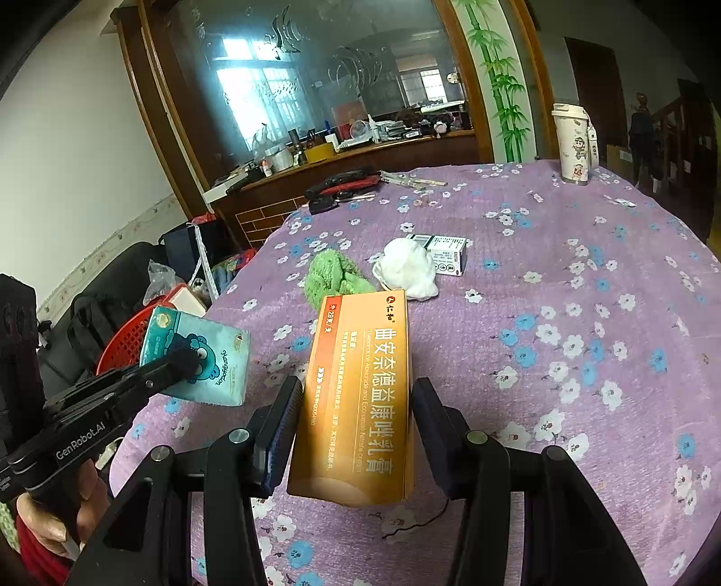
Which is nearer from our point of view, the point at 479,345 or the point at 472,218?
the point at 479,345

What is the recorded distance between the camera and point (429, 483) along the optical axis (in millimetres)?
149

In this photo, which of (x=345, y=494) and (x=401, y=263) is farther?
(x=401, y=263)

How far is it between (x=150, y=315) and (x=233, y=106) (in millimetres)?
1136

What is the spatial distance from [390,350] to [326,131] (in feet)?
3.468

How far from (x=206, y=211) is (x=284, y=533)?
1.665 metres

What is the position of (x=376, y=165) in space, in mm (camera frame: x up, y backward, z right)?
(485, -828, 69)

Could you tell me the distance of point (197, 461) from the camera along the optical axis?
0.217 feet

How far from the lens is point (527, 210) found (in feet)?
1.240

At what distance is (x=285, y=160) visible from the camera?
0.977 m

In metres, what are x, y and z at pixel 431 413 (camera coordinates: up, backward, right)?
(-0.036, -0.092, 0.027)

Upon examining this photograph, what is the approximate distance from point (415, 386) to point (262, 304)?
1.032 feet

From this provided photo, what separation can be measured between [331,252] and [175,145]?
1537mm

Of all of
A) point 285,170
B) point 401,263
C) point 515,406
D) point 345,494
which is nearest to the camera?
point 345,494

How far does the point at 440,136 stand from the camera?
0.686 meters

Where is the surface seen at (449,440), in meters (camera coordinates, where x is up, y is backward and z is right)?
(-0.040, -0.077, 0.029)

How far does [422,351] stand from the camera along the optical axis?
0.778 feet

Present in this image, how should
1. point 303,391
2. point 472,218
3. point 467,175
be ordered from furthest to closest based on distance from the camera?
point 467,175
point 472,218
point 303,391

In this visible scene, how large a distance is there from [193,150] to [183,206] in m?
0.359

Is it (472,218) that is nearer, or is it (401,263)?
(401,263)

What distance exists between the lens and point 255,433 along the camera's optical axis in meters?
0.079

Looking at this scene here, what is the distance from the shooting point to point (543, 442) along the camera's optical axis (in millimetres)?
139

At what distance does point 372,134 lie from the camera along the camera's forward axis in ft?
2.626
